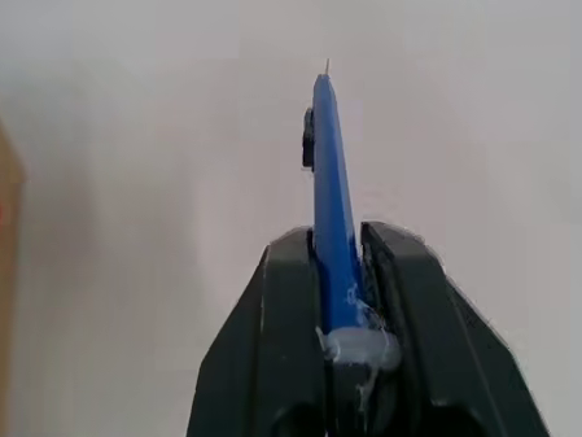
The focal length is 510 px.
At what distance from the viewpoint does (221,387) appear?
0.194 feet

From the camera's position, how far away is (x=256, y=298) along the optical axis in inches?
2.76

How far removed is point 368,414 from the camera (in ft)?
0.198

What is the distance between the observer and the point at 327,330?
0.068 m

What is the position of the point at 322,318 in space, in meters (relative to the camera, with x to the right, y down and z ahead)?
(0.004, 0.013, 0.069)

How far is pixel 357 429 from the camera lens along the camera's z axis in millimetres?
60

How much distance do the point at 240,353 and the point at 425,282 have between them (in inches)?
1.05

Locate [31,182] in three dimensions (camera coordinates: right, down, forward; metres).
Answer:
(-0.140, -0.020, 0.283)

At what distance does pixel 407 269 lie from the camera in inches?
2.83

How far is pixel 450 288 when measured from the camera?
0.229 feet

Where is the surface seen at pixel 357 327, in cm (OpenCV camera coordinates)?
(0.9, 1.4, 6.7)

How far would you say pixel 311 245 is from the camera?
0.082m

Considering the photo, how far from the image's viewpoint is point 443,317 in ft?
0.211

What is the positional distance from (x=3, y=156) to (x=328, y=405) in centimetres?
24.8
